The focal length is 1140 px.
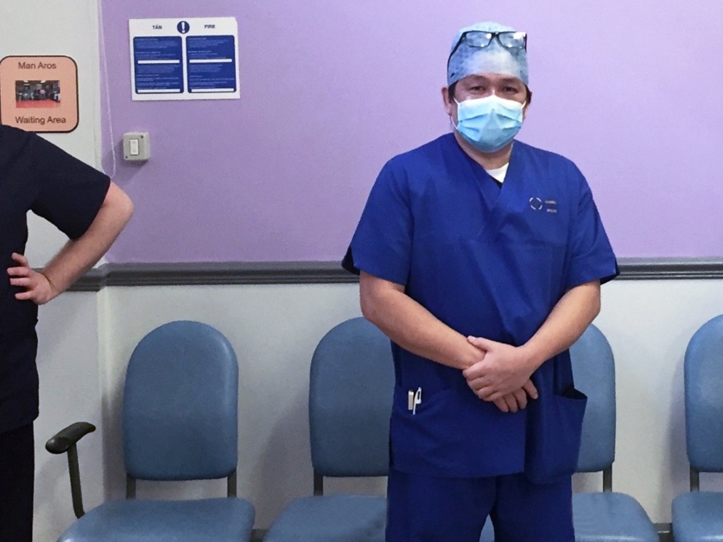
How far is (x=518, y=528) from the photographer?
6.96 feet

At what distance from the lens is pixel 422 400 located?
2117 mm

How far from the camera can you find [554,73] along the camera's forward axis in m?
2.94

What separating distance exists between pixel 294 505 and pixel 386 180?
970 millimetres

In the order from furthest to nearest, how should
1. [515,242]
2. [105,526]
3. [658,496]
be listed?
[658,496] > [105,526] > [515,242]

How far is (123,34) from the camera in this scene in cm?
299

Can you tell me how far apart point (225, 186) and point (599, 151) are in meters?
0.98

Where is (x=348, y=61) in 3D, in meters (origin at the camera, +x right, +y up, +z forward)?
(-0.03, 0.54, 2.98)

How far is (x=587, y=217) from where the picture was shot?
86.4 inches

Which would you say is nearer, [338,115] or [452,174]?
[452,174]

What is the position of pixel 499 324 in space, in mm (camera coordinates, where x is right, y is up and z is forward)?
(252, -98, 2081)

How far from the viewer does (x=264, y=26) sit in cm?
297

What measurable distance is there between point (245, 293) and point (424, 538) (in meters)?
1.13

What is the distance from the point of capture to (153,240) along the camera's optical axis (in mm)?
3049

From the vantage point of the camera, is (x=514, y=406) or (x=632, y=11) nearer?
(x=514, y=406)

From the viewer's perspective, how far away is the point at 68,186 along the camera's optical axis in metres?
2.32

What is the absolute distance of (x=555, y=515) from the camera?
2.13m

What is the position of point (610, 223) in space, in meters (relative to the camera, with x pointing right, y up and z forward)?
(0.65, 0.12, 2.99)

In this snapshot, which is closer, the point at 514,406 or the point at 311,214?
the point at 514,406

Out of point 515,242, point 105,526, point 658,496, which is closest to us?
point 515,242

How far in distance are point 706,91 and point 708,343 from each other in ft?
2.13

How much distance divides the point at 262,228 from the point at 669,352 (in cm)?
113

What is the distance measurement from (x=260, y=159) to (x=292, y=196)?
128mm
